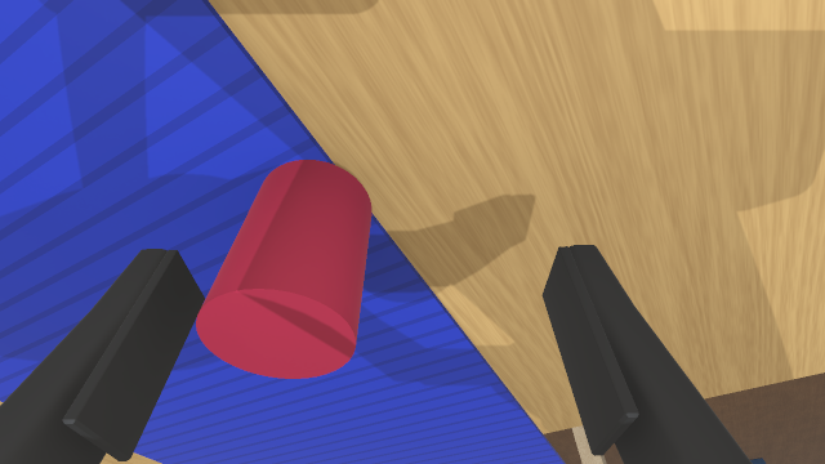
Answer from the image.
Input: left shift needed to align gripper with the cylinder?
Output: Yes
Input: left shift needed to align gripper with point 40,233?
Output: Yes
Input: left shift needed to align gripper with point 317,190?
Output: Yes
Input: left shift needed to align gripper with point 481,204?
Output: No
